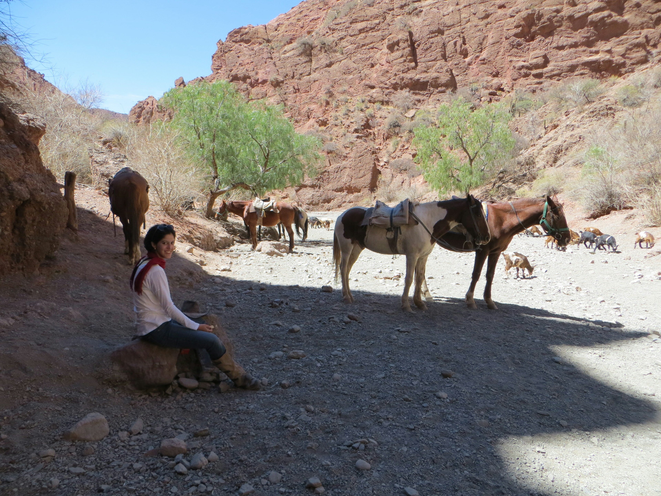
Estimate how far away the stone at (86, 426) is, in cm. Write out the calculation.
Edge pixels: (66, 439), (101, 414)
Real span ≈ 29.5 cm
Apparent span = √((101 - 66)² + (439 - 414)²) = 43 px
Focal length ≈ 410 px
Distance = focal length × real span / apparent span = 410 × 29.5 / 43 = 281.3 cm
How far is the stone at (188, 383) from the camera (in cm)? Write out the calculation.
Edge pixels: (177, 381), (198, 385)
Real span ≈ 18.4 cm
Apparent span = √((198 - 177)² + (385 - 381)²) = 21 px
Distance = focal length × real span / apparent span = 410 × 18.4 / 21 = 359.2 cm
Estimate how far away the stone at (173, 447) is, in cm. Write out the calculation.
Edge pixels: (159, 448), (187, 448)
Real span ≈ 18.3 cm
Apparent span = 187 - 159 = 28 px
Distance = focal length × real span / apparent span = 410 × 18.3 / 28 = 268.0 cm
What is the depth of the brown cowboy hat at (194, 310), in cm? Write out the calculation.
Edge pixels: (183, 312), (207, 312)
Real span ≈ 23.3 cm
Apparent span = 207 - 183 = 24 px
Distance = focal length × real span / apparent span = 410 × 23.3 / 24 = 398.0 cm
